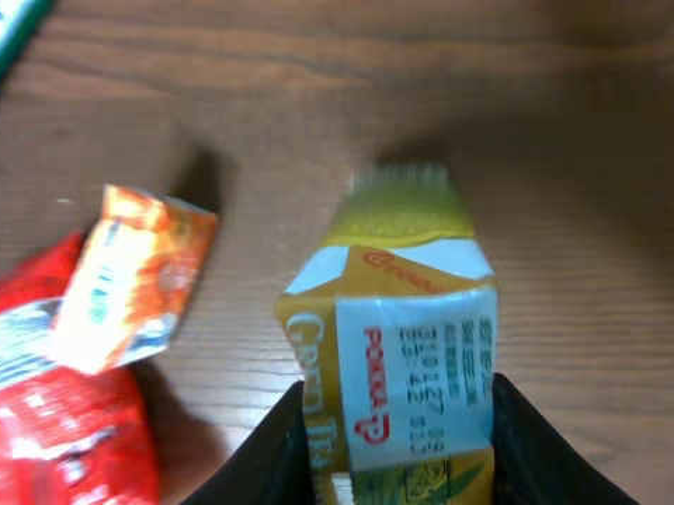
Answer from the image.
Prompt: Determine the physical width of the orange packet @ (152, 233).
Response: I'd estimate 0.051 m.

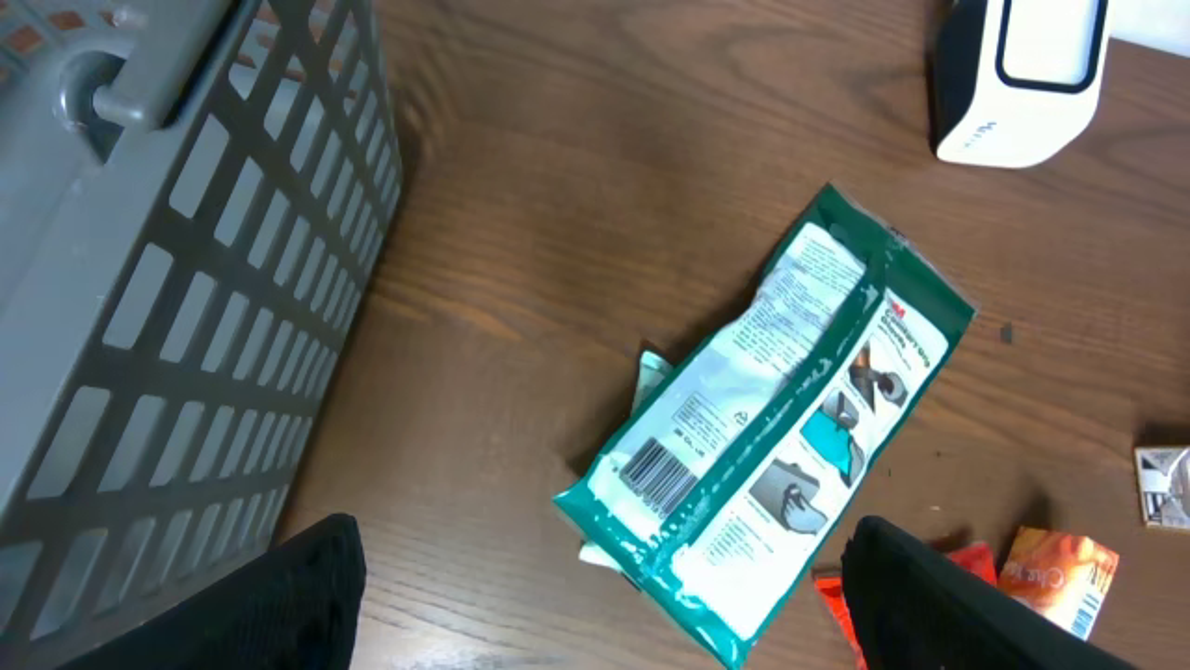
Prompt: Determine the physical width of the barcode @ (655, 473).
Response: I'd estimate 0.036 m.

